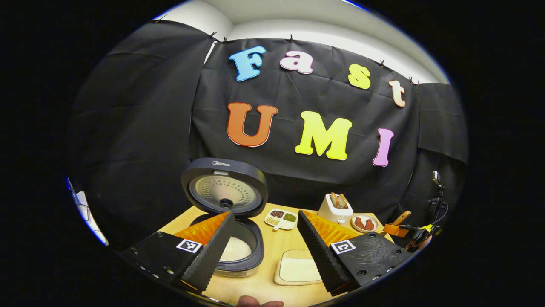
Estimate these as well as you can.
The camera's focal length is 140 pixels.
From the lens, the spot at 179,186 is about 76.6 cm away.
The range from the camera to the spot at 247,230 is 37.1 cm.
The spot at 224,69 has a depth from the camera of 75.0 cm.
